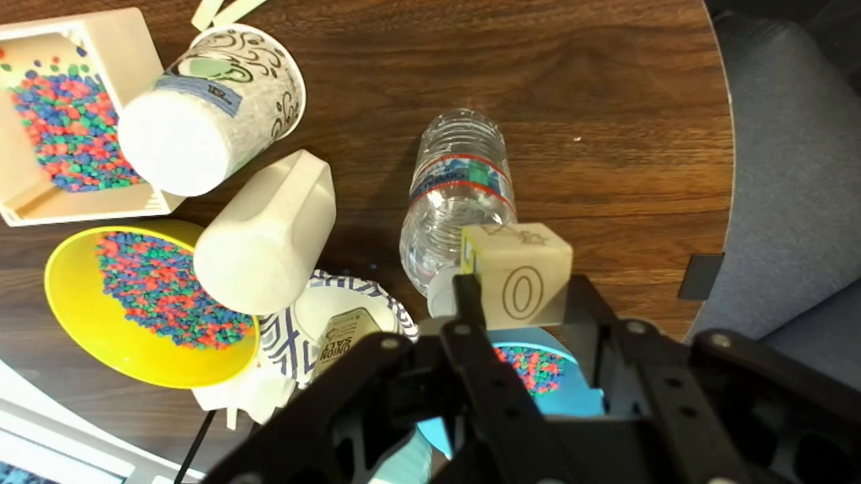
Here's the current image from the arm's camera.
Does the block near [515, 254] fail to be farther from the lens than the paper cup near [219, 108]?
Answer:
yes
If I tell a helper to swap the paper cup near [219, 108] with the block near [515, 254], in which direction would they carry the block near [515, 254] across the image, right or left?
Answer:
left
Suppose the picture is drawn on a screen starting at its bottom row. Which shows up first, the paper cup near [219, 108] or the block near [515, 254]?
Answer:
the block
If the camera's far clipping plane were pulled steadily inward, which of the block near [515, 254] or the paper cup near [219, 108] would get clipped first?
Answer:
the paper cup
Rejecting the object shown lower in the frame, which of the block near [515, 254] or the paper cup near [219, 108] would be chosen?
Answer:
the paper cup
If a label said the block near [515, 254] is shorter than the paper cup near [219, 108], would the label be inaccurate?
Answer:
no
